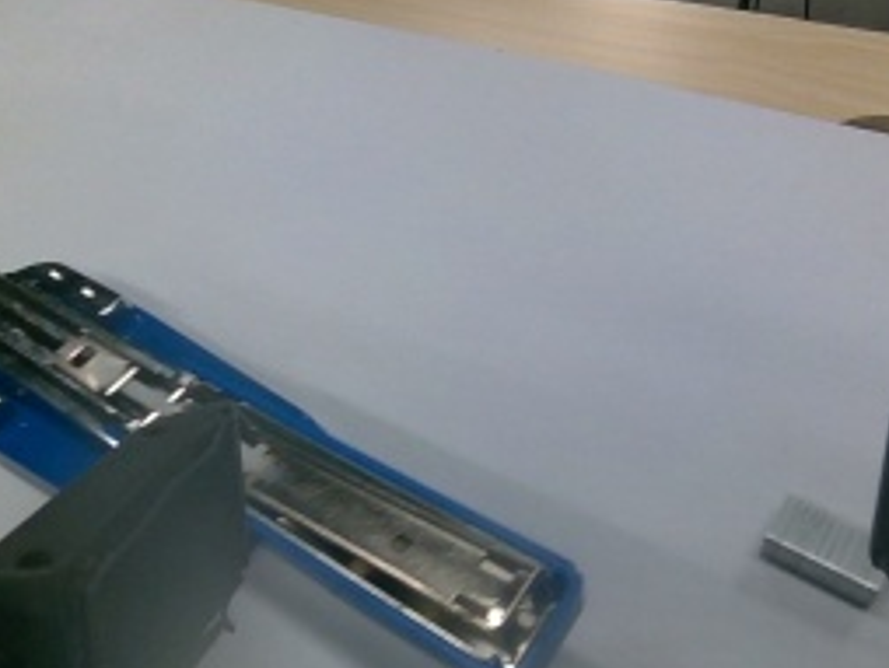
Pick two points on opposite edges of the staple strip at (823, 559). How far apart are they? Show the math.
Actual size: about 1.6 cm
Edge pixels: (812, 583), (845, 517)
Size in pixels = sqrt((845 - 812)^2 + (583 - 517)^2) = 74 px
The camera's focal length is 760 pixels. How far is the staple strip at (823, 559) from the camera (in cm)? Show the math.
Depth = focal length * actual size / size in pixels = 760 * 1.6 / 74 = 16.4 cm
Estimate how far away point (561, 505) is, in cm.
18.0
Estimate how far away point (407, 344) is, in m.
0.219
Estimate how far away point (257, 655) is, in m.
0.168
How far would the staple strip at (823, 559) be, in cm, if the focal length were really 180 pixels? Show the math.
Depth = focal length * actual size / size in pixels = 180 * 1.6 / 74 = 3.9 cm
